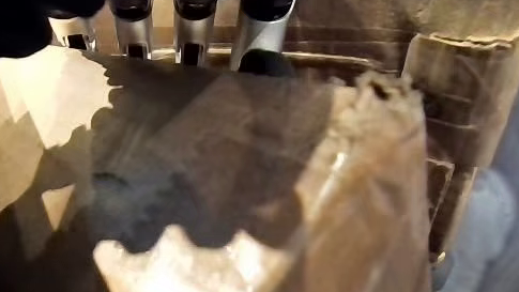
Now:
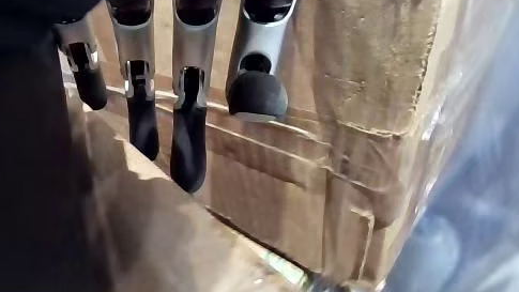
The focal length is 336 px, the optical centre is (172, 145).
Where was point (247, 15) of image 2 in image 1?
on the gripper
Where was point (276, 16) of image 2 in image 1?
on the gripper
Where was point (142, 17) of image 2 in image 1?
on the gripper
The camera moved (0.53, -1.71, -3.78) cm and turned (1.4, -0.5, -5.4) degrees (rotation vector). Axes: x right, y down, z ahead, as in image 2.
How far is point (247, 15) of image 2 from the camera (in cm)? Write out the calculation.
Match in image 1: it moves with the camera, so can't triangulate
Depth ~ 9.2 cm
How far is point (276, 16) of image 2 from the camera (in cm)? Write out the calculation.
Match in image 1: it moves with the camera, so can't triangulate
Depth ~ 8.8 cm
